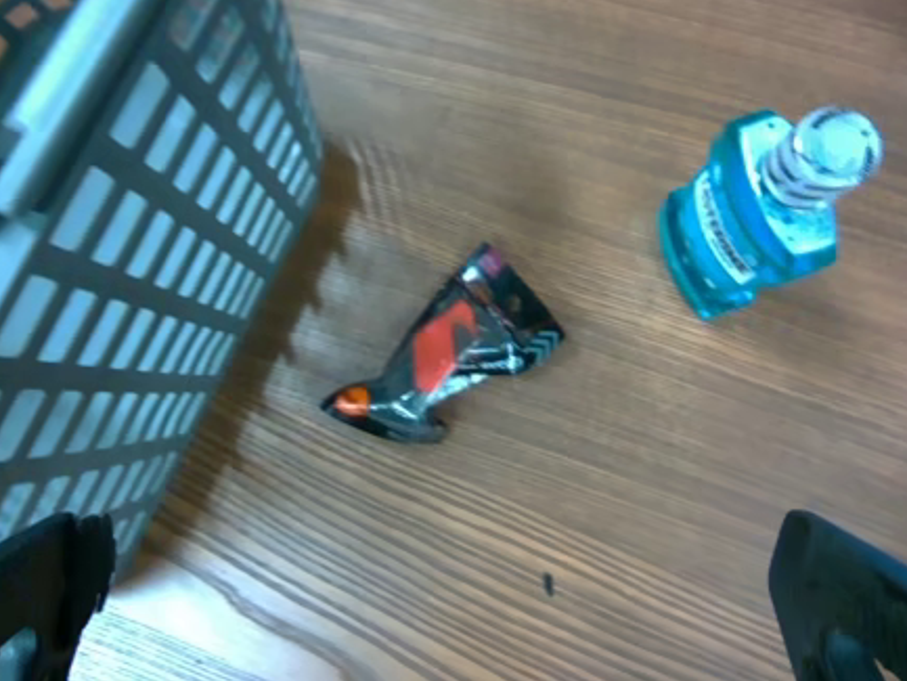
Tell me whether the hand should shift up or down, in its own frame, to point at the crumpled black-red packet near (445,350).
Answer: It's down in the gripper's frame.
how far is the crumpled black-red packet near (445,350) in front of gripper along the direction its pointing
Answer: 0.271 meters from the fingertips.
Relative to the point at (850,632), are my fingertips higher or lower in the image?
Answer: The fingertips are higher in the image.
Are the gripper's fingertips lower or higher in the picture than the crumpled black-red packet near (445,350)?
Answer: In the picture, the gripper's fingertips appear lower than the crumpled black-red packet near (445,350).
